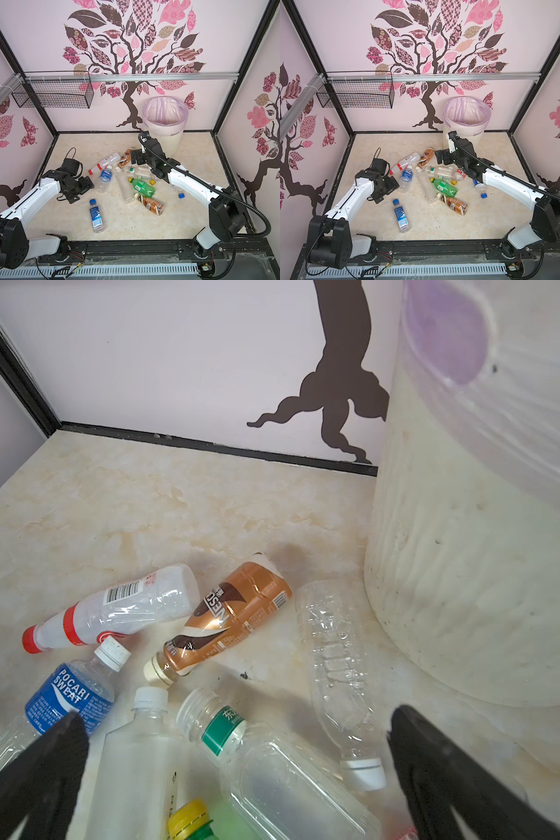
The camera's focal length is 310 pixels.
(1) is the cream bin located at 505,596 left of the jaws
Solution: nope
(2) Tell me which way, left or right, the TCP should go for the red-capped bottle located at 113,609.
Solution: left
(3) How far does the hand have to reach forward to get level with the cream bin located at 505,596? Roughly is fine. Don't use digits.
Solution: seven centimetres
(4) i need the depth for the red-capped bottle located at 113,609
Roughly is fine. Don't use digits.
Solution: thirty-three centimetres
